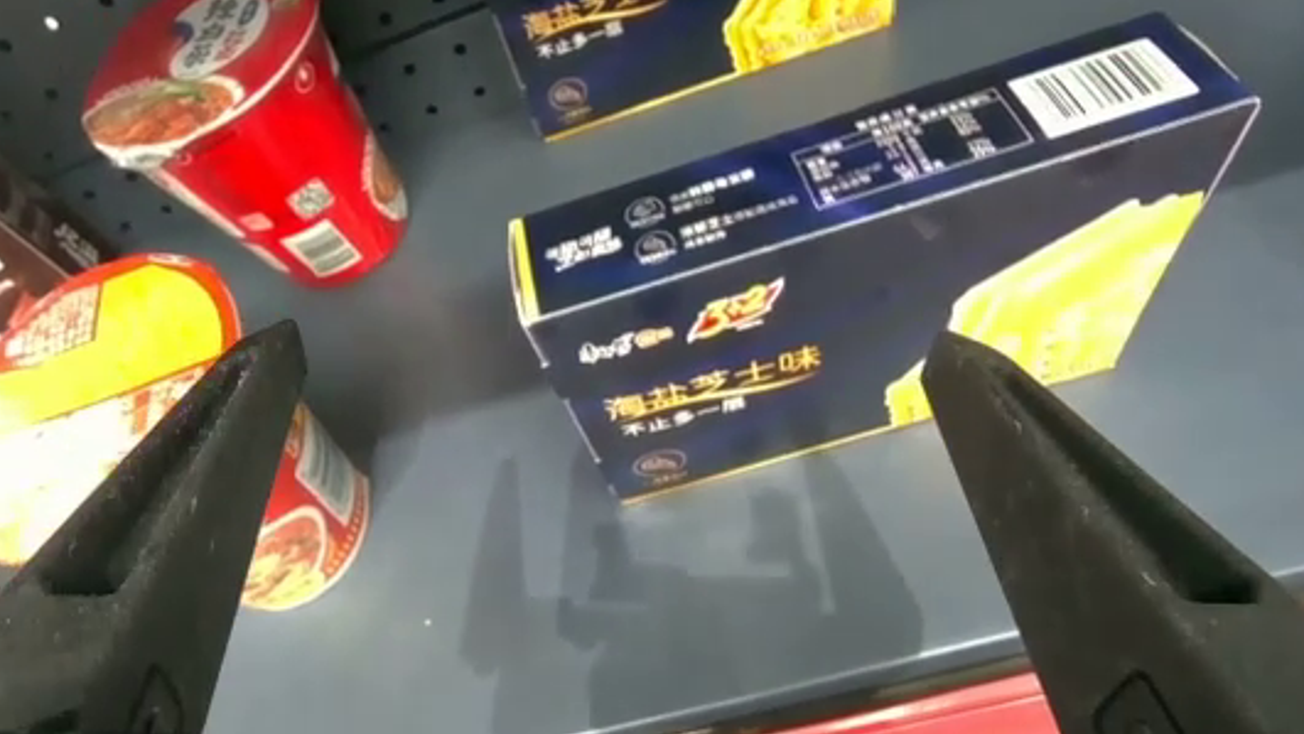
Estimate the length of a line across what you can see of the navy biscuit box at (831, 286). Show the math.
True span ≈ 16.6 cm
Endpoints: (548, 379), (1233, 157)
Span in the image = √((1233 - 548)² + (379 - 157)²) = 720 px
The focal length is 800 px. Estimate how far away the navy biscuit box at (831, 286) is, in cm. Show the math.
Distance = focal length · true span / span in the image = 800 · 16.6 / 720 = 18.4 cm
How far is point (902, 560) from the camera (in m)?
0.241
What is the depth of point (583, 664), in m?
0.252
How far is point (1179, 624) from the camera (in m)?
0.075
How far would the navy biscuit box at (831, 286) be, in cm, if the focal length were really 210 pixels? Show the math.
Distance = focal length · true span / span in the image = 210 · 16.6 / 720 = 4.8 cm
